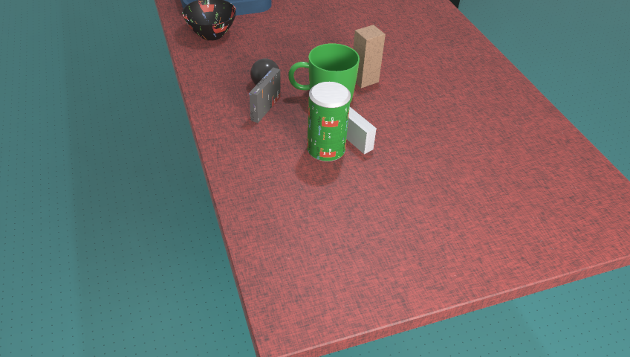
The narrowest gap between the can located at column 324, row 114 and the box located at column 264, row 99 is 4.1 inches.
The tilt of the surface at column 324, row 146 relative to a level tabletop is 90 deg.
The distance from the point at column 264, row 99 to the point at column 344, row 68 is 6.9 inches.
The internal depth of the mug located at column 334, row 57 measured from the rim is 3.1 inches.
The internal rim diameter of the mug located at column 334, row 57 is 3.4 inches.
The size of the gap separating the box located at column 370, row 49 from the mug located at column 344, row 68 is 0.7 inches.
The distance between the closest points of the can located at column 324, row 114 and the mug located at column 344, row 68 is 3.0 inches.
